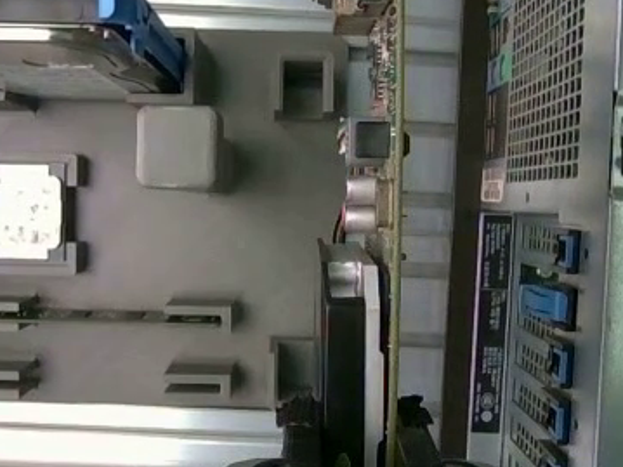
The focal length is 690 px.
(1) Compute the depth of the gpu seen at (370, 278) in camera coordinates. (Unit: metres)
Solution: Approximately 0.144 m.
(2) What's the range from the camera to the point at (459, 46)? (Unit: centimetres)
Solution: Approximately 36.6 cm.
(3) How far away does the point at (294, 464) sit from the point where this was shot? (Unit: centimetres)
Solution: Approximately 11.4 cm.
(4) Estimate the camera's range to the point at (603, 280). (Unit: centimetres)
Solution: Approximately 21.9 cm.
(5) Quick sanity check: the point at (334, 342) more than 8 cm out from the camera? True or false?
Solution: True.
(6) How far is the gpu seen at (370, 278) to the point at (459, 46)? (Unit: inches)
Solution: Approximately 10.1 in.
